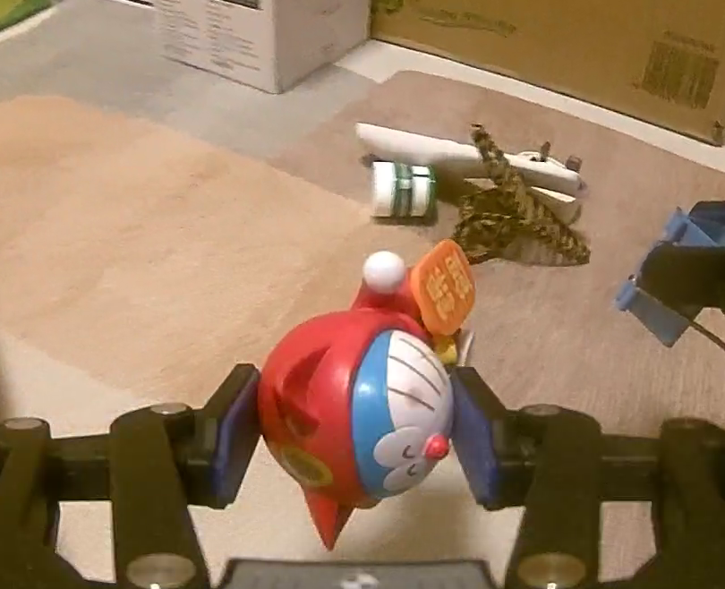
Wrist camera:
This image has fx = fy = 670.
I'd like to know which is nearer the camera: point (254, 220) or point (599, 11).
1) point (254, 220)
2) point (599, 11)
1
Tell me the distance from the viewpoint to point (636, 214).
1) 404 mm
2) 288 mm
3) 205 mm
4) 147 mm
1
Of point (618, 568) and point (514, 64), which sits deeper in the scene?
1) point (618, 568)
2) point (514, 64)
2
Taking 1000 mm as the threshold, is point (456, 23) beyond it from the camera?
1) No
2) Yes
1
